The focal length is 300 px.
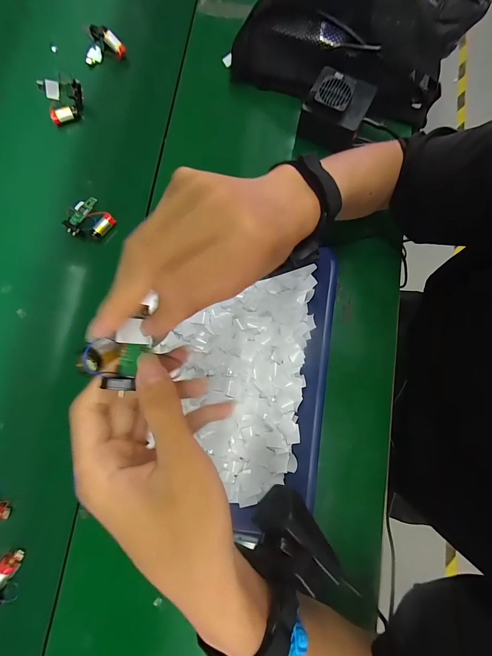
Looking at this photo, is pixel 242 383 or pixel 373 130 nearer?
pixel 242 383

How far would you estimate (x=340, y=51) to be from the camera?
0.360 metres

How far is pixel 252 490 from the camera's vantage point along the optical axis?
329mm

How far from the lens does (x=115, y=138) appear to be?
1.771 ft

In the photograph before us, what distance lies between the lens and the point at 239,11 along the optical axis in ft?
1.569

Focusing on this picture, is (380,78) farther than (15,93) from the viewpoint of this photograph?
No

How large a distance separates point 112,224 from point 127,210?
0.909 feet

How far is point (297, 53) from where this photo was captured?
39.5 cm

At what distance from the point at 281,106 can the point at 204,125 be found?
0.141 metres

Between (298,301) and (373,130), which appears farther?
(373,130)

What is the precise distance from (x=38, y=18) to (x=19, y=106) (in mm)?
123

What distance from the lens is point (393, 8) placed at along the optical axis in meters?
0.423

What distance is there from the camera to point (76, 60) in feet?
1.489

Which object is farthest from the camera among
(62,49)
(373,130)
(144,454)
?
(62,49)

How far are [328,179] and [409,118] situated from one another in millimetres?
330

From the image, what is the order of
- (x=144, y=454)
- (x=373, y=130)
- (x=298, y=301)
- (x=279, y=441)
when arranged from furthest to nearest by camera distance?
1. (x=373, y=130)
2. (x=298, y=301)
3. (x=279, y=441)
4. (x=144, y=454)

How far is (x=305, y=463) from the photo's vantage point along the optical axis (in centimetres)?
31.6

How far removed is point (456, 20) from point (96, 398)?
3.939ft

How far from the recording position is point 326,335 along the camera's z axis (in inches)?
13.45

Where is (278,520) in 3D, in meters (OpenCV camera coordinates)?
(0.021, 0.124, 0.193)

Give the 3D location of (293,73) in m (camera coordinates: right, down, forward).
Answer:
(0.065, -0.350, 0.411)

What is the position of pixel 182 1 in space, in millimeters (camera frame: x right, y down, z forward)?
(-111, -566, 517)

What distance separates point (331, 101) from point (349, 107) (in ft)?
0.089
